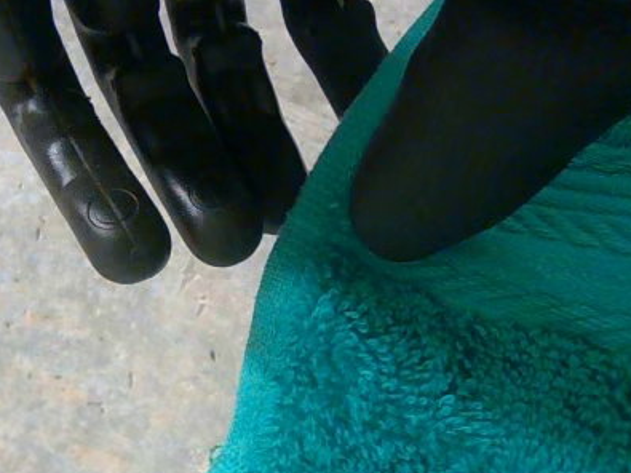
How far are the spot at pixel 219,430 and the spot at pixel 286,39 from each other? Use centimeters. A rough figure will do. 33 cm
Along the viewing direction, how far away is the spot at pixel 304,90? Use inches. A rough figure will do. 21 in
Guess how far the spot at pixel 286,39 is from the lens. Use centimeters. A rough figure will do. 54 cm
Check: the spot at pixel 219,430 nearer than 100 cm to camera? yes
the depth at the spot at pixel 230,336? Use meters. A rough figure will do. 0.50 m
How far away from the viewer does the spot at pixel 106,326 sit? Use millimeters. 476 mm
